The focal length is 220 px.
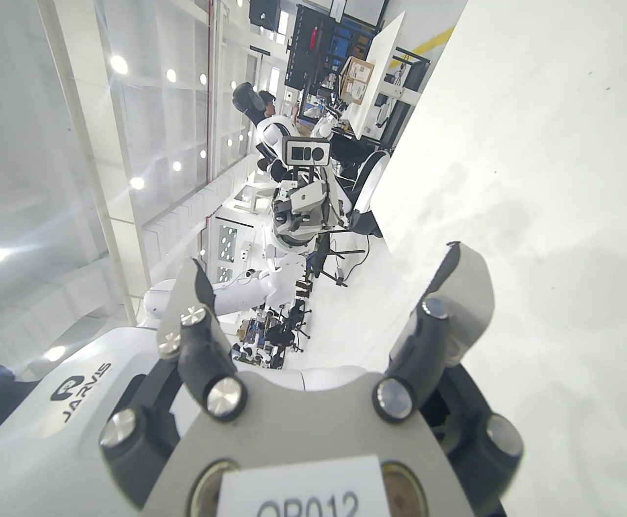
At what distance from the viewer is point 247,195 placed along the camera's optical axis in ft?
16.492

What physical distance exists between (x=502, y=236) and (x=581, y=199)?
0.207ft

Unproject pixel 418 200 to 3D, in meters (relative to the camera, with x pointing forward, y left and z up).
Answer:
(0.394, -0.164, 0.076)

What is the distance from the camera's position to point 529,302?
7.28 inches

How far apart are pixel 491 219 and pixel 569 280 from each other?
9.4 centimetres

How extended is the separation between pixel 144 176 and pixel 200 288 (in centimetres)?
486.7

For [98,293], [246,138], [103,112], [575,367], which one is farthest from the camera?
[246,138]

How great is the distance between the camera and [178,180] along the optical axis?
4395mm

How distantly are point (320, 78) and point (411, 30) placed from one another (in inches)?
43.51

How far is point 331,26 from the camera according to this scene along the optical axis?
2.651 meters

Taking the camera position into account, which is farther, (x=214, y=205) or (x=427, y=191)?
(x=214, y=205)

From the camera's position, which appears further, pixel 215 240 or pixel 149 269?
pixel 215 240

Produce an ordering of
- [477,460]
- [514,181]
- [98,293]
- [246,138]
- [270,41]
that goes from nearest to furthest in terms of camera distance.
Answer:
[477,460]
[514,181]
[98,293]
[270,41]
[246,138]

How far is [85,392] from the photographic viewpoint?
293 mm

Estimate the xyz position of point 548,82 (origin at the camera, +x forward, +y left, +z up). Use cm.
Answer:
(20.9, -21.2, 15.4)

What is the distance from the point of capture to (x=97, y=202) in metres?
3.154

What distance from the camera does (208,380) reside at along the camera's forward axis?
64mm

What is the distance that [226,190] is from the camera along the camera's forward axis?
5064 millimetres

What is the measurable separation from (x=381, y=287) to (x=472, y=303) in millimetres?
1773

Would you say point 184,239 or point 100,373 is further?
point 184,239

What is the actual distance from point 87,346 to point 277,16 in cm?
502.6

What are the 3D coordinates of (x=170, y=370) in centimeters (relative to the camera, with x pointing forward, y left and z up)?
(7.3, 5.2, -4.3)

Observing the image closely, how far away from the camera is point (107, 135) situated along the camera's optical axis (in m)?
2.827
